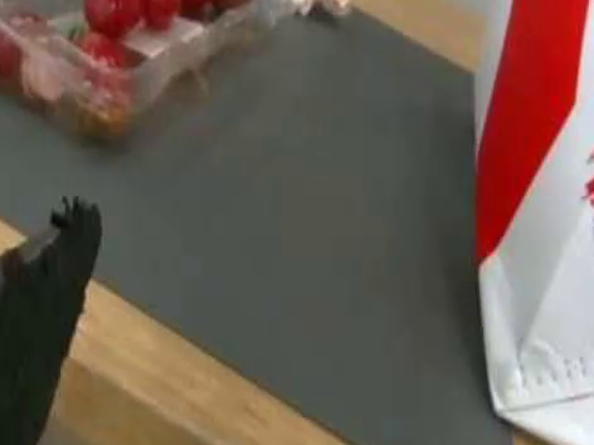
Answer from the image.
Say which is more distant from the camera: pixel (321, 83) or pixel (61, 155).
pixel (321, 83)
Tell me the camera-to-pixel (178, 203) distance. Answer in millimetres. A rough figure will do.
251 mm
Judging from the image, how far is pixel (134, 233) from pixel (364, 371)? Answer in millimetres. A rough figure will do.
93 mm
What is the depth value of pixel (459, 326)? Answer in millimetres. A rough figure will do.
259 mm
